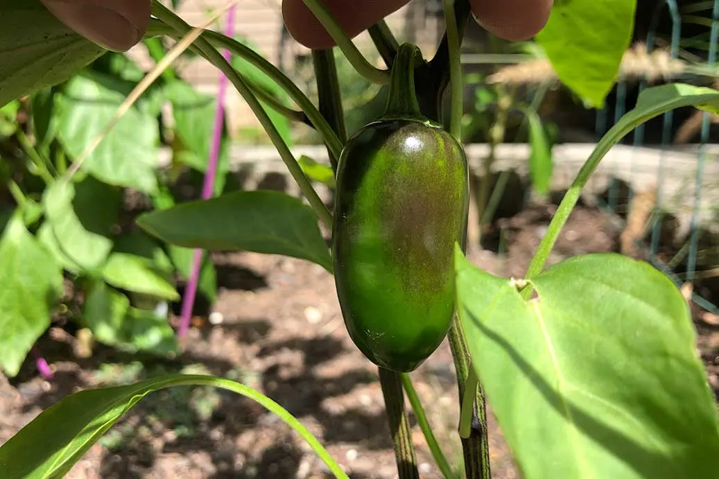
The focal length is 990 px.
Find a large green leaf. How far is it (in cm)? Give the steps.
Location: (244, 225)
Endpoints: (139, 218), (319, 233)
Apparent size = sqrt((319 - 139)^2 + (233 - 218)^2) = 181 px
Physical size ≈ 5.1 cm
Depth = focal length * physical size / apparent size = 990 * 5.1 / 181 = 27.9 cm
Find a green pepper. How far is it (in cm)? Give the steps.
Location: (399, 228)
Endpoints: (392, 369), (407, 44)
Apparent size = sqrt((407 - 392)^2 + (369 - 44)^2) = 325 px
Physical size ≈ 6.8 cm
Depth = focal length * physical size / apparent size = 990 * 6.8 / 325 = 20.7 cm
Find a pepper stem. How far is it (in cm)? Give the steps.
Location: (403, 84)
Endpoints: (401, 117), (408, 43)
Apparent size = sqrt((408 - 401)^2 + (117 - 43)^2) = 74 px
Physical size ≈ 1.6 cm
Depth = focal length * physical size / apparent size = 990 * 1.6 / 74 = 21.4 cm
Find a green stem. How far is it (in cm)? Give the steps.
Location: (265, 70)
Endpoints: (153, 19), (342, 143)
Apparent size = sqrt((342 - 153)^2 + (143 - 19)^2) = 226 px
Physical size ≈ 5.2 cm
Depth = focal length * physical size / apparent size = 990 * 5.2 / 226 = 22.8 cm
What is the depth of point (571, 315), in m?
0.180
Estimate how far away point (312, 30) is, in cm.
25.0
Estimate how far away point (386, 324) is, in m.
0.207
